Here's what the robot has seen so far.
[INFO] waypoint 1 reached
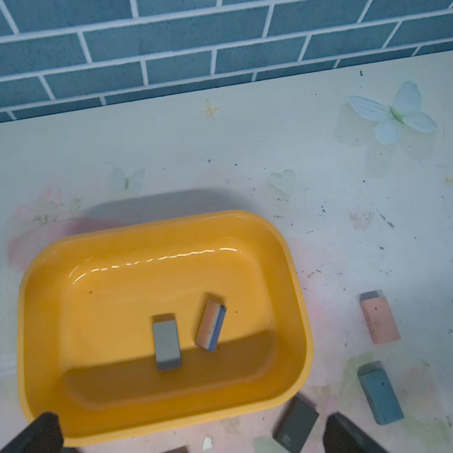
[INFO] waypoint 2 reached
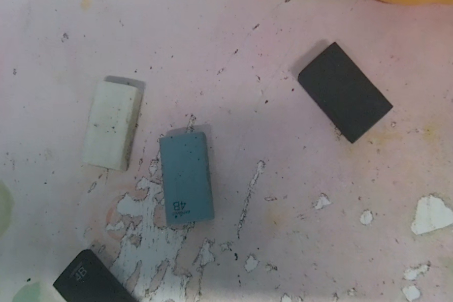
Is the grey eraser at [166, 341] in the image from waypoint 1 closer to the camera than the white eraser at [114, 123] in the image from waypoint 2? nope
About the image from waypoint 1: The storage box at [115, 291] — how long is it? about 24.1 centimetres
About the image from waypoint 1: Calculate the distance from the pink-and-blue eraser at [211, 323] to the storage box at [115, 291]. about 10.7 centimetres
